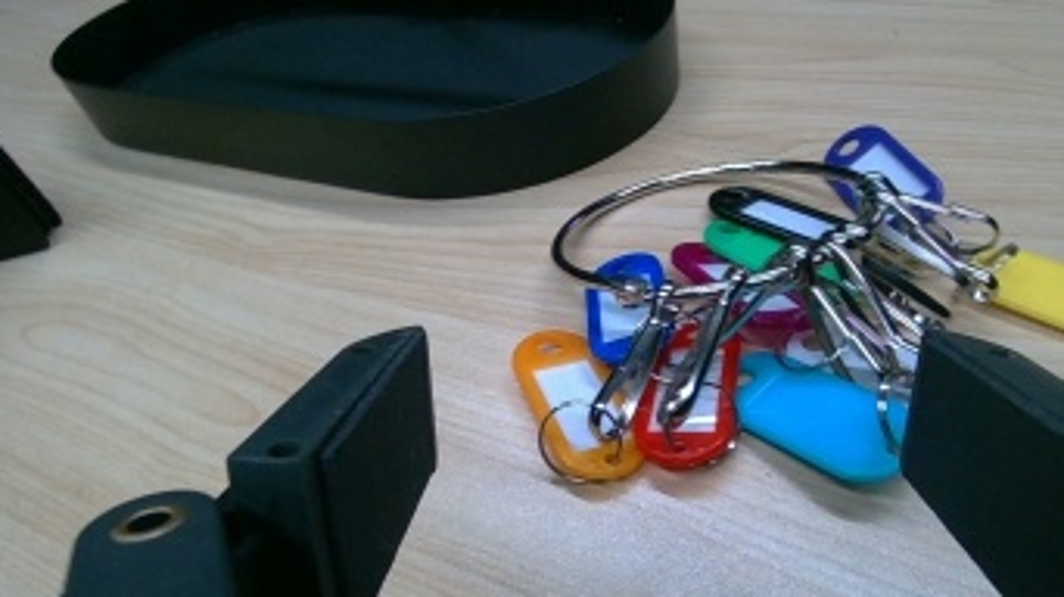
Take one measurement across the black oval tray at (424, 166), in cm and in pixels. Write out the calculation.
Physical size: about 24.8 cm
Edges: (66, 85), (676, 85)
Size in the image = 676 - 66 = 610 px
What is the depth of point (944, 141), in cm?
22.2
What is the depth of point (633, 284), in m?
0.155
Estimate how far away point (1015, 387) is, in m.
0.077
